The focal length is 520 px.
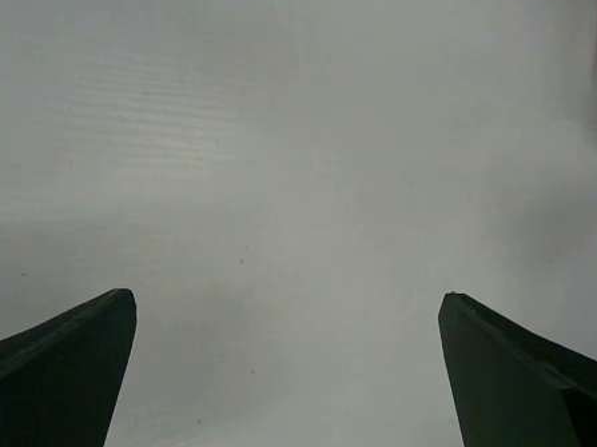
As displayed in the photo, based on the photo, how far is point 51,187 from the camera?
0.706 ft

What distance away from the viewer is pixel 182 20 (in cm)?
23.7

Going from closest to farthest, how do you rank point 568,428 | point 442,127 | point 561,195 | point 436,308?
point 568,428, point 442,127, point 436,308, point 561,195

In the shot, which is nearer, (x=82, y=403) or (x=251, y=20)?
(x=82, y=403)

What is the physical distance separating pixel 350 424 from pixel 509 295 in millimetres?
202

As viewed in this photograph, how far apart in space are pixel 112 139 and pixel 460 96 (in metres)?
0.25

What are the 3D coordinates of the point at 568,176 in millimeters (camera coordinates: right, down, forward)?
(258, -45, 494)

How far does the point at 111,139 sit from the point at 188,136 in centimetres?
3.7

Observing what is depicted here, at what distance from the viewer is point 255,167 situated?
0.904ft

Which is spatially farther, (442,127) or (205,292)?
(442,127)

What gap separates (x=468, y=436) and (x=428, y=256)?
0.878 feet

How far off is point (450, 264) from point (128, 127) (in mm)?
266

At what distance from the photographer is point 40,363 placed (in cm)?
9.8

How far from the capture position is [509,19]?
392 mm

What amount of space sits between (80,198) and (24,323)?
0.06 meters

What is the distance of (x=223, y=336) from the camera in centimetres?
28.1

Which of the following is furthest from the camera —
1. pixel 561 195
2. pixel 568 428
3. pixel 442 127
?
pixel 561 195

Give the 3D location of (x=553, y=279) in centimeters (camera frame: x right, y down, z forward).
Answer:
(25.6, 5.6, 51.6)

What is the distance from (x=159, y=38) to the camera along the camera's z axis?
232 millimetres

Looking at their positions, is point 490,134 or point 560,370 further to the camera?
point 490,134

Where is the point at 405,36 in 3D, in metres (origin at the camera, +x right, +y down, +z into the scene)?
(0.066, -0.116, 0.327)

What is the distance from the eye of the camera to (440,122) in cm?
36.2

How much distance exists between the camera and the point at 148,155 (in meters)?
0.24
